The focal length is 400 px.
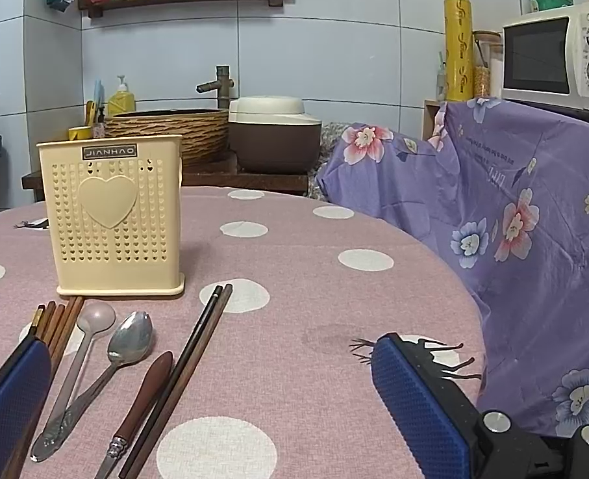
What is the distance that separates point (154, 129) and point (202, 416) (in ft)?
2.81

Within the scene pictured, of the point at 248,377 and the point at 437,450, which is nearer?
the point at 437,450

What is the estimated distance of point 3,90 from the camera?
87.9 cm

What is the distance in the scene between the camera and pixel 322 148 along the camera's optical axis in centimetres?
106.8

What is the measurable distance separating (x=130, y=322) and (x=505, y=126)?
0.96 metres

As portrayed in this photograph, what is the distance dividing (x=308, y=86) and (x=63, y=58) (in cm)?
86.6

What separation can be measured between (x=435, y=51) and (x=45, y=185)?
143.1cm

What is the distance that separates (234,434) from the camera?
0.758ft

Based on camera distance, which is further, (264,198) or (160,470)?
(264,198)

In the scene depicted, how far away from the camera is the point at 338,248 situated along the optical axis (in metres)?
0.54

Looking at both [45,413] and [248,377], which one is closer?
[45,413]

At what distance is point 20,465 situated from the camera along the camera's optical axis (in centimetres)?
16.8

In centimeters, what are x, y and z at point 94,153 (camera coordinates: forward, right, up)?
(32.6, -18.0, 7.9)

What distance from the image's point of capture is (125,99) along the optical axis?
1.25 metres

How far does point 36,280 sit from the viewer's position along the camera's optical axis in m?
0.39

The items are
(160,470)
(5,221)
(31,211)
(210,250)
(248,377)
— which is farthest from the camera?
(31,211)

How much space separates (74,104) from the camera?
1.21 m

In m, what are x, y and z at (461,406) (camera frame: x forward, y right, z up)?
(0.080, 0.040, -0.037)

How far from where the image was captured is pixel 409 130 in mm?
1430

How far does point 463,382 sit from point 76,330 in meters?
0.33

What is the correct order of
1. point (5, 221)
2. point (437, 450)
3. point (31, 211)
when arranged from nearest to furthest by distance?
1. point (437, 450)
2. point (5, 221)
3. point (31, 211)

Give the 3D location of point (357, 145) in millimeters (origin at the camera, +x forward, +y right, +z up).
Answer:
(976, 163, 230)

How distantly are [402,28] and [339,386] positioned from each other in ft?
4.54
